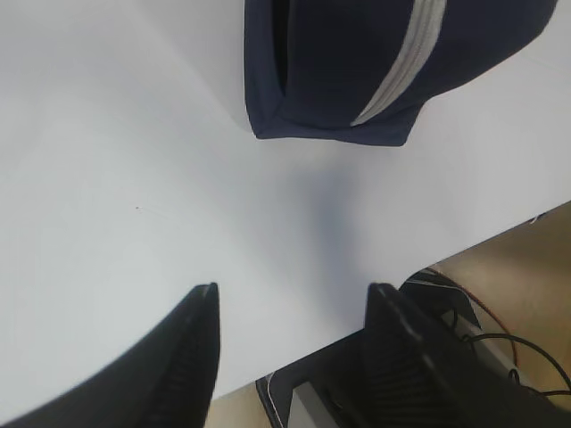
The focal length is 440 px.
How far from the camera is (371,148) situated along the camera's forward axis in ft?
1.330

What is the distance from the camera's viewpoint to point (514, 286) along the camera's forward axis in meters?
1.186

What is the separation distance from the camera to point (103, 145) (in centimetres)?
38.1

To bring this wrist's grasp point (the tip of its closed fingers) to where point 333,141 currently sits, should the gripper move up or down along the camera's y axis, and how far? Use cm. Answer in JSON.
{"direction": "up", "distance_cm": 8.9}

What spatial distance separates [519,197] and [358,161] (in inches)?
6.20

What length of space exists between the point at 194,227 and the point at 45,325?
0.477ft

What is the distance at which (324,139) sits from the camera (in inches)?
15.78

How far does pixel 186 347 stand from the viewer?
0.086 m

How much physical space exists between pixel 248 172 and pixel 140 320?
15.8 centimetres

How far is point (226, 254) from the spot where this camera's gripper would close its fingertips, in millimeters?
275

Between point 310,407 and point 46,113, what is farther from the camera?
point 310,407

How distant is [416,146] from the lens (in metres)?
0.409

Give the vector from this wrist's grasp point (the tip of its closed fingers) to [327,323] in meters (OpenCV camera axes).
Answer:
(0.035, 0.076, 0.276)

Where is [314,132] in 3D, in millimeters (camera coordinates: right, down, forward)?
(25, -58, 378)

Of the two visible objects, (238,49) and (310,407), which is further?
(310,407)

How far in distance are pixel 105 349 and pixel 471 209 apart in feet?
1.142

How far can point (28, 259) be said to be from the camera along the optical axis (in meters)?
0.371

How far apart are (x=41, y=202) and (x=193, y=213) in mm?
126

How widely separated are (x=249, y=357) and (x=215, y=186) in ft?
0.502

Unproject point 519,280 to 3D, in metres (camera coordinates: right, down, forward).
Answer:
(0.628, 0.217, 1.188)

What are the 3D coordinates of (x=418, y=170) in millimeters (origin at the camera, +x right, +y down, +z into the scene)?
(124, -27, 408)

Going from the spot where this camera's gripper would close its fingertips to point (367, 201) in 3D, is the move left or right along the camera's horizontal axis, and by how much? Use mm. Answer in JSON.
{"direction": "right", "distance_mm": 72}

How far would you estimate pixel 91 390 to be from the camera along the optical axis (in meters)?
0.070

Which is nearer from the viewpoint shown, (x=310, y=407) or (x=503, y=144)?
(x=503, y=144)

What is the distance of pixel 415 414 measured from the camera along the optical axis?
81mm
